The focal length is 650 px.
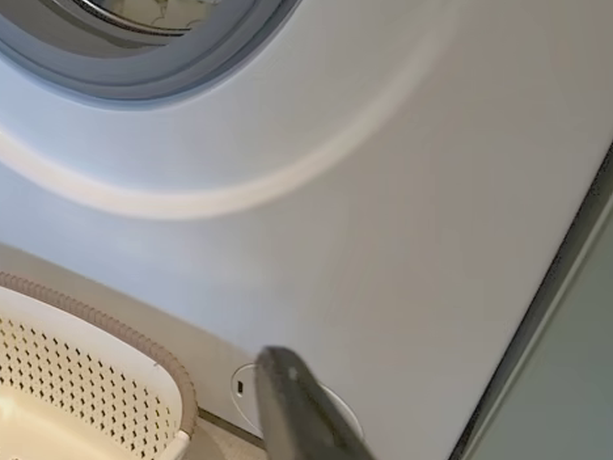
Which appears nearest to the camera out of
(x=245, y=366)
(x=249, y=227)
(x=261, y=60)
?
(x=261, y=60)

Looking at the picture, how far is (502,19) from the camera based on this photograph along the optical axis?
0.280 meters

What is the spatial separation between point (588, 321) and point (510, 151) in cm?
9.9

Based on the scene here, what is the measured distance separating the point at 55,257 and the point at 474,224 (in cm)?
34.2

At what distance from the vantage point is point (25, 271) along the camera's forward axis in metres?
0.557

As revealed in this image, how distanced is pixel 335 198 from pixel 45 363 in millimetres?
335

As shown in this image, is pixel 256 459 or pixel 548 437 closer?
pixel 548 437

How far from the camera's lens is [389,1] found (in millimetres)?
307

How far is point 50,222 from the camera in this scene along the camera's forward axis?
19.37 inches

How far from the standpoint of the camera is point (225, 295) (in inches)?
17.75

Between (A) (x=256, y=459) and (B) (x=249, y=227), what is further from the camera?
(A) (x=256, y=459)

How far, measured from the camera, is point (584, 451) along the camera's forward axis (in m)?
0.403

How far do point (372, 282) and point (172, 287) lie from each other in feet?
0.522

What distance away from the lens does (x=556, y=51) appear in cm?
28.0

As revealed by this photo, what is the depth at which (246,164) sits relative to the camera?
1.288 feet

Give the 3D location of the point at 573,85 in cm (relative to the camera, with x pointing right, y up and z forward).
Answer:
(9.9, 5.4, 28.5)

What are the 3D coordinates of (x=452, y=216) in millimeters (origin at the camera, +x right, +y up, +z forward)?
(67, 5, 341)

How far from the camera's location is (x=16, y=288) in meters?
0.504

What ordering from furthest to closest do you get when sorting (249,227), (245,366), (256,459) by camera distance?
1. (256,459)
2. (245,366)
3. (249,227)

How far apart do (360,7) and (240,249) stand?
6.52 inches

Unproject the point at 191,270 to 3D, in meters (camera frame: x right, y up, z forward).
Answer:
(-0.080, -0.029, 0.451)

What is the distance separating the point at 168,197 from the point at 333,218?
0.123m

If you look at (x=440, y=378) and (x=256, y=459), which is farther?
(x=256, y=459)
